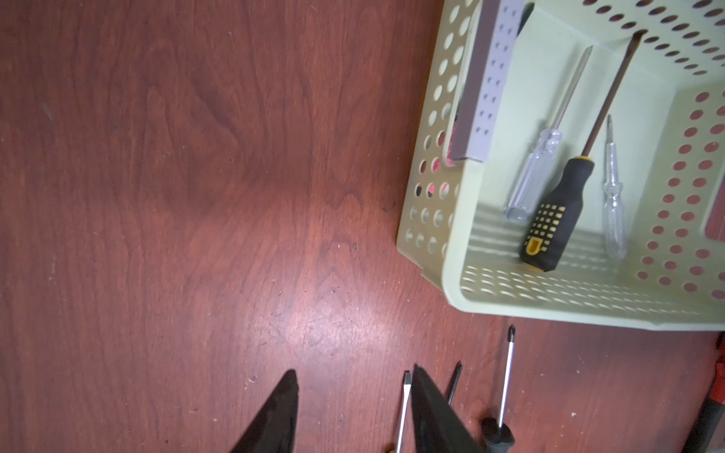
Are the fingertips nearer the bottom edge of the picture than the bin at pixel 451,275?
yes

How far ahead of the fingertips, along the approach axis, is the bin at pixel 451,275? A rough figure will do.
~3 cm

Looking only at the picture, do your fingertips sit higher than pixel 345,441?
yes

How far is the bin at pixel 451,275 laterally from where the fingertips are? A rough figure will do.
right 4 cm

